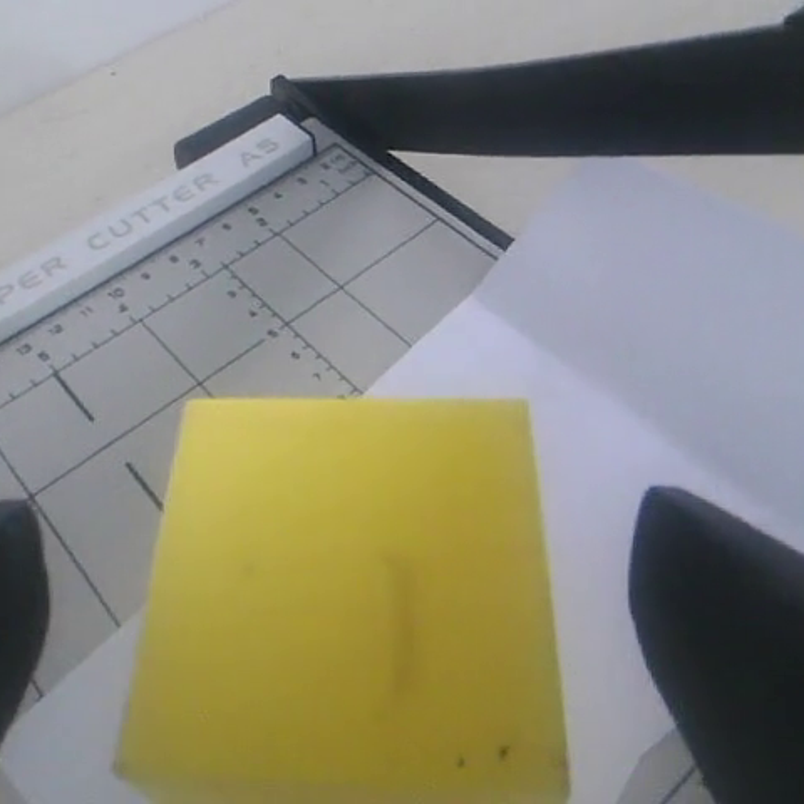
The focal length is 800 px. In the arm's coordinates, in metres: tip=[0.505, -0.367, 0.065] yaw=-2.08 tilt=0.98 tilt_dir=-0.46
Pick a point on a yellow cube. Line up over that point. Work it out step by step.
Yellow cube: pixel (349, 644)
Spot straight below the gripper: (330, 559)
Offset right in the image: about 0.002 m
Offset up in the image: about -0.012 m
Image right, in the arm's axes = (cos(yaw), sin(yaw)) = (cos(-2.08), sin(-2.08)) = (-0.487, -0.873)
Image up, in the arm's axes = (-sin(yaw), cos(yaw)) = (0.873, -0.487)
Move = offset right * image right + offset up * image up = 0.002 * (-0.487, -0.873) + (-0.012) * (0.873, -0.487) = (-0.011, 0.004) m
Target = tip + move = (0.505, -0.367) + (-0.011, 0.004) = (0.494, -0.363) m
Distance to move = sqrt((-0.011)^2 + 0.004^2) = 0.012 m
Lined up to begin with (within 0.02 m)? 0.012 < 0.02, so yes
